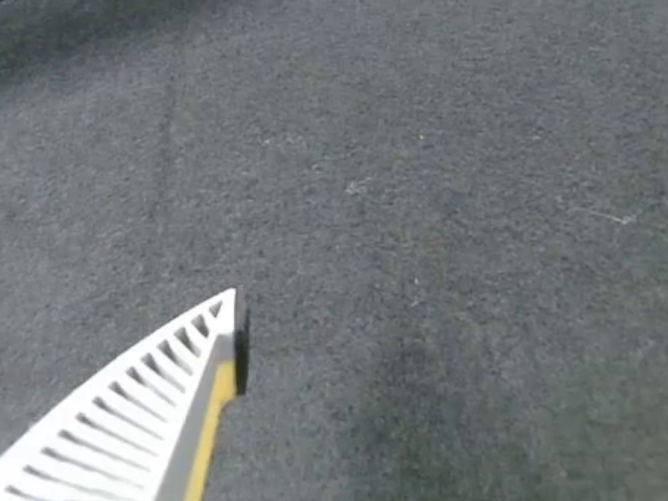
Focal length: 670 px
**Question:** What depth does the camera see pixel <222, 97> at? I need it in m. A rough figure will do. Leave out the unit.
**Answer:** 0.25

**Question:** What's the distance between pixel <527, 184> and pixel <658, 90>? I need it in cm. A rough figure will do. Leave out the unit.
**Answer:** 5

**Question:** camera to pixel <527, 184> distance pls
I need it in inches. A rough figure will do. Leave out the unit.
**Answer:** 7

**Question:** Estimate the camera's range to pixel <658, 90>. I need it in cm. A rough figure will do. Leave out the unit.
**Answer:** 19

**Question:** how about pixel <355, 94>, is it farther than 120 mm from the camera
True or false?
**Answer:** true

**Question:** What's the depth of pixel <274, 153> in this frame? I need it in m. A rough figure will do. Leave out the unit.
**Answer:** 0.22

